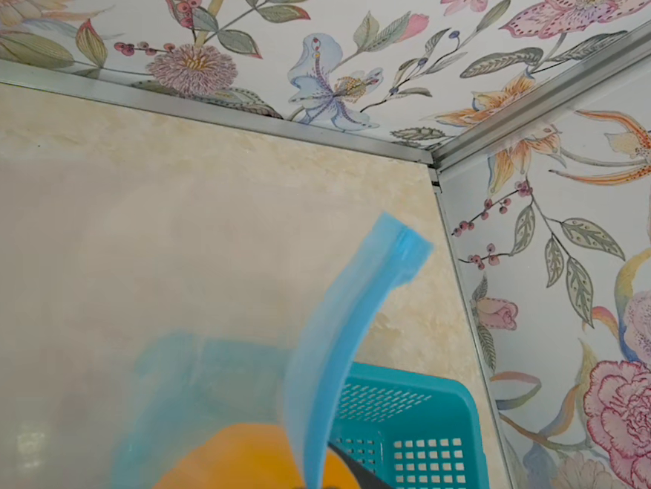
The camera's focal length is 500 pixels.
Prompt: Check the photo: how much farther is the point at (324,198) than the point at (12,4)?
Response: 22.4cm

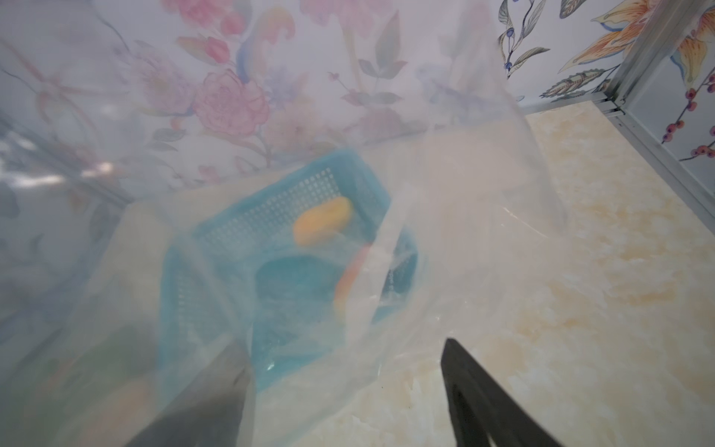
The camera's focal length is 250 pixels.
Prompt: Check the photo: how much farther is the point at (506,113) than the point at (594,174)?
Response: 13.3cm

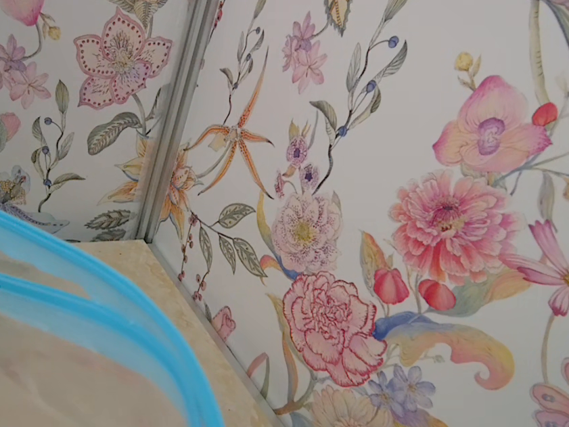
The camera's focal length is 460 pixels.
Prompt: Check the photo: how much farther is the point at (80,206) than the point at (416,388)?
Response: 26.7cm

